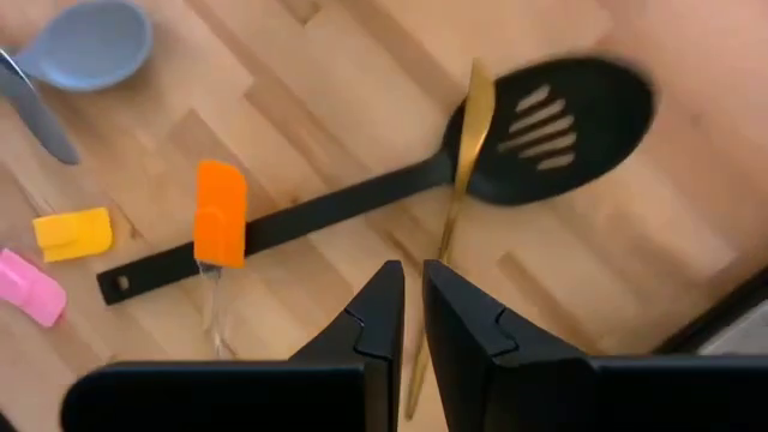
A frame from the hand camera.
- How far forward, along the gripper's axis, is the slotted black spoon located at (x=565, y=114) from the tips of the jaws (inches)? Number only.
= 4.9
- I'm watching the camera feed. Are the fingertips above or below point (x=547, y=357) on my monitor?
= above
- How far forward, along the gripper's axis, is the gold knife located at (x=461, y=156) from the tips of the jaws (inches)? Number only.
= 4.9
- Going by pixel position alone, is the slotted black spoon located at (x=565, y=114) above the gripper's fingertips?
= yes
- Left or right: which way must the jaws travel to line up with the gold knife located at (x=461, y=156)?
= right
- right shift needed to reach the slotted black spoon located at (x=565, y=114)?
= yes
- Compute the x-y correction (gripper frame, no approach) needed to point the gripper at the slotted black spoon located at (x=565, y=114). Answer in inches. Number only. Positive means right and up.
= 3.5, 1.2
